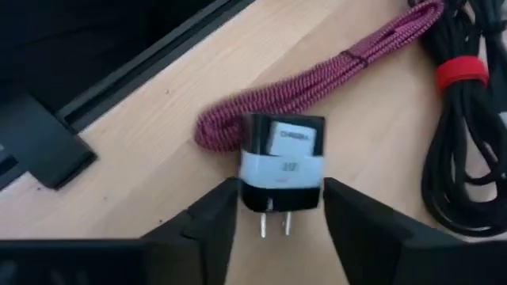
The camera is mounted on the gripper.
Question: From fingertips to the white-and-black block at pixel (282, 174), what's the distance in inches? Number only.
Answer: 0.4

